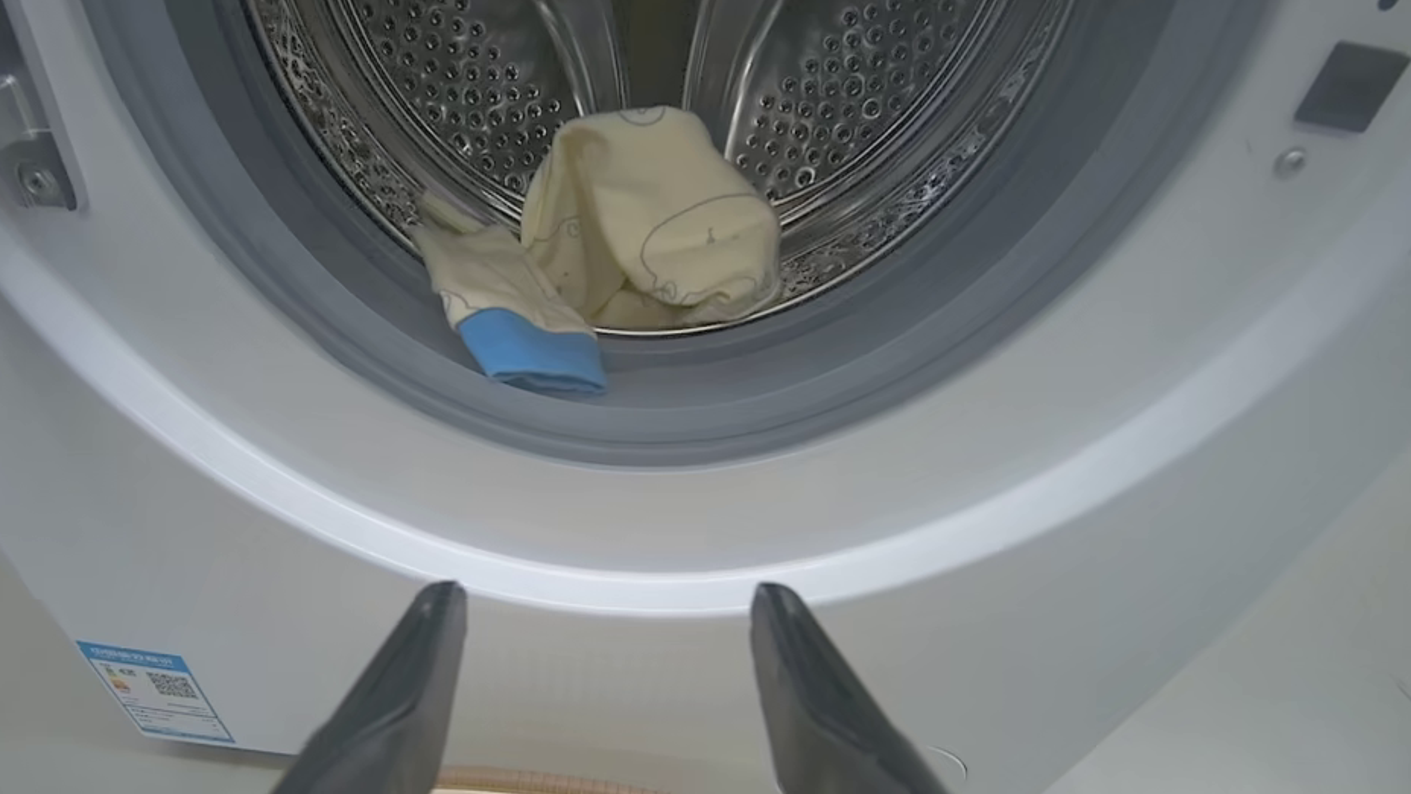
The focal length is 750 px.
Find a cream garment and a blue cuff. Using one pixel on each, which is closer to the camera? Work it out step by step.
Cream garment: at (646, 219), depth ≈ 34.2 cm
Blue cuff: at (539, 359), depth ≈ 29.1 cm
Depths: 29.1 < 34.2
Answer: blue cuff
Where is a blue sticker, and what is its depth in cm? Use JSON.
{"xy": [154, 686], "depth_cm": 39.7}
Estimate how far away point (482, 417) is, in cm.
29.7
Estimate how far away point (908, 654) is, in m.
0.369
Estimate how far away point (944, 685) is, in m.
0.388
